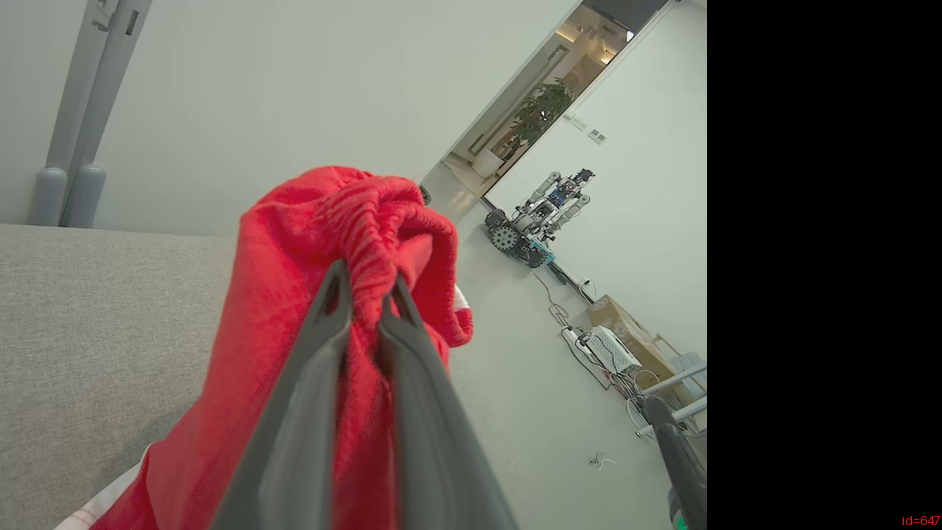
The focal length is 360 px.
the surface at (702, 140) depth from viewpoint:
278 centimeters.
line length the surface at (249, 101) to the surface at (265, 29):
12 centimeters.
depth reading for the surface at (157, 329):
30 centimeters.
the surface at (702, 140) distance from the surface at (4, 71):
411 centimeters.
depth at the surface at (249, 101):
62 centimeters.
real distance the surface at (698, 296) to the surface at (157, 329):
389 centimeters.
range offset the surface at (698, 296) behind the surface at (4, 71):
243 centimeters.
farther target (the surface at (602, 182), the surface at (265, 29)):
The surface at (602, 182).
